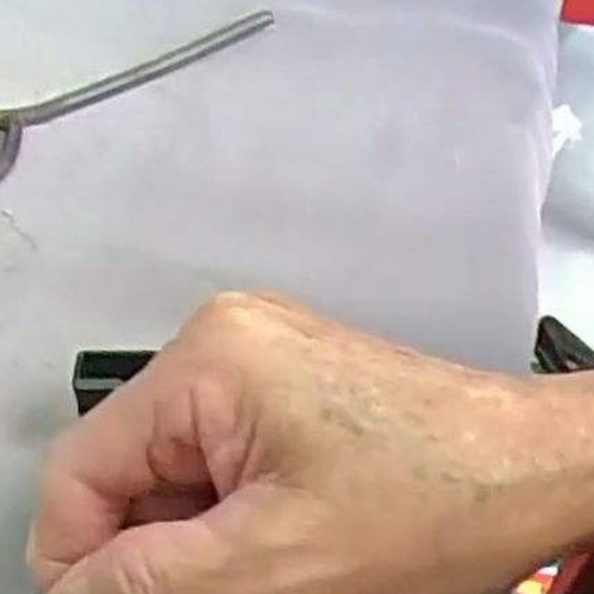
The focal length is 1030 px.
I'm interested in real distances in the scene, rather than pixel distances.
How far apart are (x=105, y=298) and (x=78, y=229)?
0.04m

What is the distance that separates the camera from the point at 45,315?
12.87 inches

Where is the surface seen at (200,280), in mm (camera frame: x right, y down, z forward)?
(-32, -5, 346)

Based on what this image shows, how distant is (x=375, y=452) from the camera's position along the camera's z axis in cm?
19.7

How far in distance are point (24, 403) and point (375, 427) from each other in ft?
0.47

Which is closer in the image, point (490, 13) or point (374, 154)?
point (374, 154)

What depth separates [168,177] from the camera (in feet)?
1.27

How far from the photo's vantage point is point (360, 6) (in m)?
0.48

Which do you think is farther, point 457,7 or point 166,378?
point 457,7

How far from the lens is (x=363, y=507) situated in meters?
0.19

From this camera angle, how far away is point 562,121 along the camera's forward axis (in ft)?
2.26

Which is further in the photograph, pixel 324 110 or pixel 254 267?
pixel 324 110

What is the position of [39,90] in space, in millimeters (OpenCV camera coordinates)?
(-106, -85, 434)

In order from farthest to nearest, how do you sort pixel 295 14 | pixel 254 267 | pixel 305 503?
pixel 295 14, pixel 254 267, pixel 305 503

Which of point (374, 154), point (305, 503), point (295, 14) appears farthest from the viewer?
point (295, 14)

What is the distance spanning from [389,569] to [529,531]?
1.13 inches

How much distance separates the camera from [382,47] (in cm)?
45.0

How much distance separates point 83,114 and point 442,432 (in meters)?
0.25

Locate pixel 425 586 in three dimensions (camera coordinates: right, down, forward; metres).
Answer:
(0.025, 0.055, 0.195)

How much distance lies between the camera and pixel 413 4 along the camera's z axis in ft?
1.56

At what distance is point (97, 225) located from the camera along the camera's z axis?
0.36 meters

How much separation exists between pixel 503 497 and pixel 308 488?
37 millimetres
